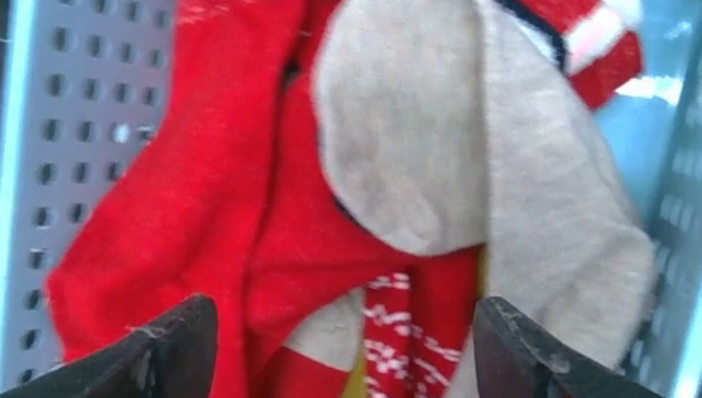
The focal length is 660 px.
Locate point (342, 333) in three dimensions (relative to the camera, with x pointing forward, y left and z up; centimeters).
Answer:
(25.2, 0.3, -5.2)

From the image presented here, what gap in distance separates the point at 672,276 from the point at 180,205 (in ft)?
0.49

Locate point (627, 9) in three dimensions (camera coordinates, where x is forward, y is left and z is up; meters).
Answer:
(0.183, -0.078, 0.053)

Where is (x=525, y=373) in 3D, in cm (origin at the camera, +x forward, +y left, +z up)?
(9.5, -2.6, -2.6)

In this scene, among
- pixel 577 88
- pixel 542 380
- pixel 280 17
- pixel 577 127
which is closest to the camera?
pixel 542 380

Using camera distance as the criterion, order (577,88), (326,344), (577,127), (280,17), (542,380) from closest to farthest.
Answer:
(542,380) < (577,127) < (577,88) < (280,17) < (326,344)

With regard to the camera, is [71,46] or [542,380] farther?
[71,46]

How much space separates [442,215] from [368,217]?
21 mm

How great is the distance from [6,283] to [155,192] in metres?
0.06

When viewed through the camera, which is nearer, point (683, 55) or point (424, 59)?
point (424, 59)

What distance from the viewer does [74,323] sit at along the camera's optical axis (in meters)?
0.22

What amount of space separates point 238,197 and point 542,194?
97 millimetres

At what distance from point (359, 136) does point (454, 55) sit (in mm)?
33

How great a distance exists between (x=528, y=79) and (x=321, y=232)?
80mm

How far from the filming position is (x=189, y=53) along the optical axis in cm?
25.3

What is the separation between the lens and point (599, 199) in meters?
0.17

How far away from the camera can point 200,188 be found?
0.21 m

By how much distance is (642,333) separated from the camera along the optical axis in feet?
0.63

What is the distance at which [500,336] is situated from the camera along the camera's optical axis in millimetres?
114

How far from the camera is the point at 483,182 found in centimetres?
18.6

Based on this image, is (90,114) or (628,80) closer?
(628,80)

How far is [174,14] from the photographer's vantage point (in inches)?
10.20

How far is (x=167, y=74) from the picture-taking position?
0.27m
